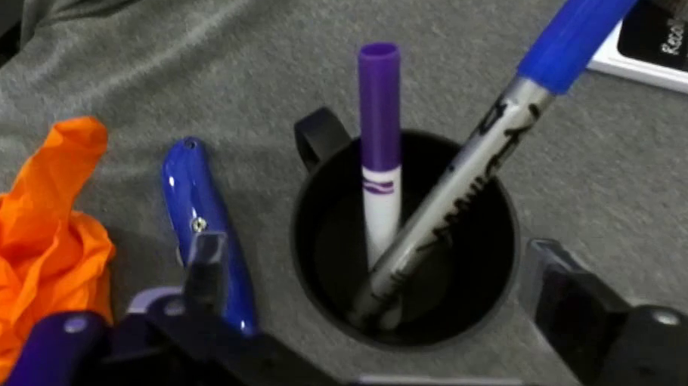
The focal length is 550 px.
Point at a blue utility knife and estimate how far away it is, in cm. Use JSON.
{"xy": [201, 202], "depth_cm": 33.1}
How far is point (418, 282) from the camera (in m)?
0.247
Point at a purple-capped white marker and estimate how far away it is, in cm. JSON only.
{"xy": [381, 112], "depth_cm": 19.3}
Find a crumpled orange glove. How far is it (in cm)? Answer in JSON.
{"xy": [27, 270], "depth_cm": 29.2}
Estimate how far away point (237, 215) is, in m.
0.341
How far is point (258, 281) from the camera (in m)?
0.332
